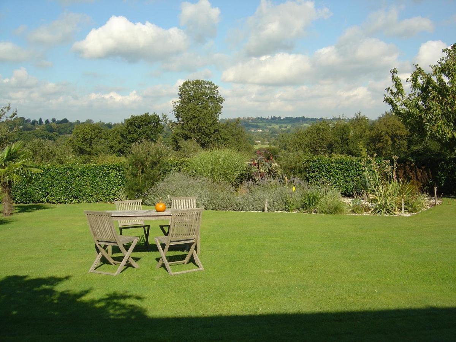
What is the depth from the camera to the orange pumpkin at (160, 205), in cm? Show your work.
Edge pixels: (160, 198), (160, 212)
Actual span parallel to the image plane ~ 26.9 cm
Span in pixels = 212 - 198 = 14 px
Focal length ~ 390 px
Depth = focal length * actual span / span in pixels = 390 * 26.9 / 14 = 749.4 cm
